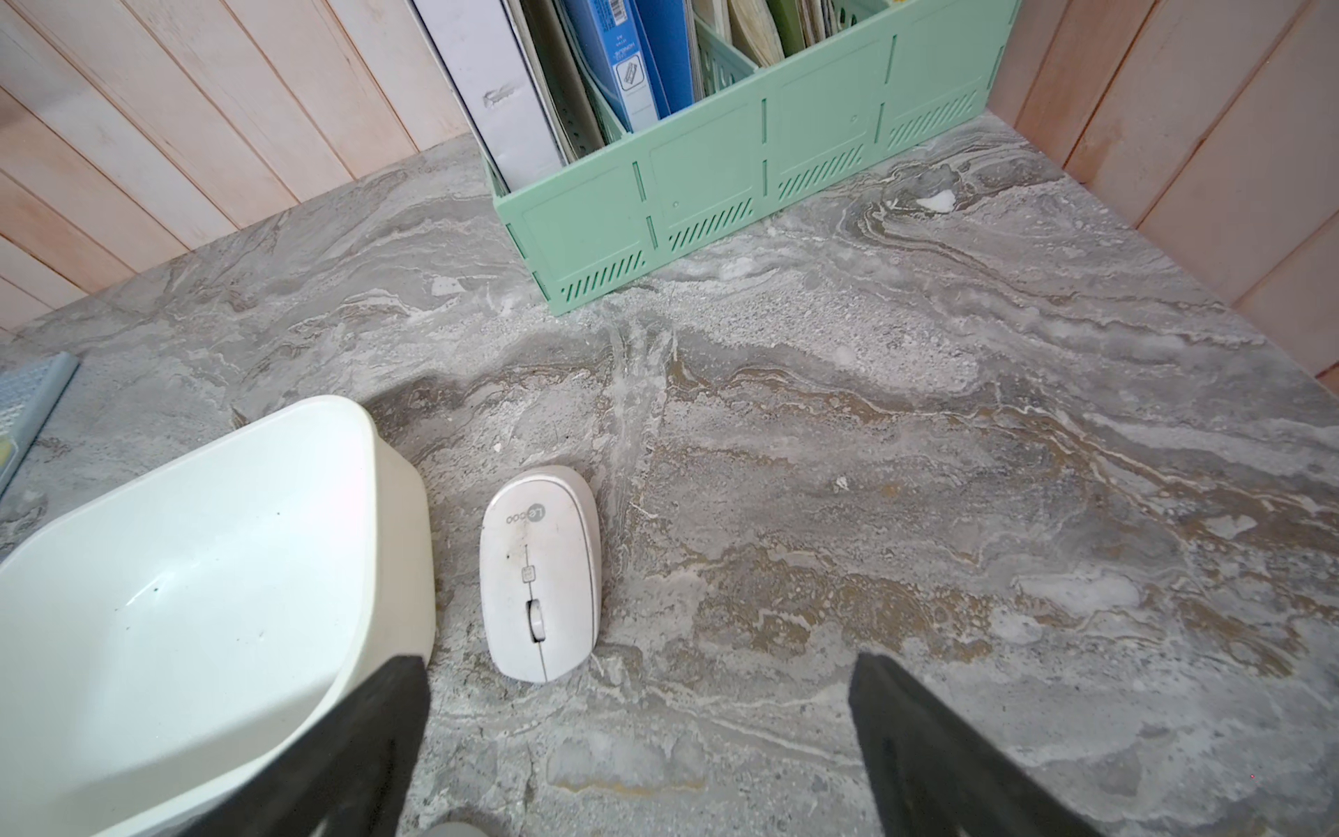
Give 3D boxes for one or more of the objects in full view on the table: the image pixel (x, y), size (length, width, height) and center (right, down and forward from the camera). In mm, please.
- white computer mouse: [540, 566]; [88, 57, 32]; [-60, 71, 232] mm

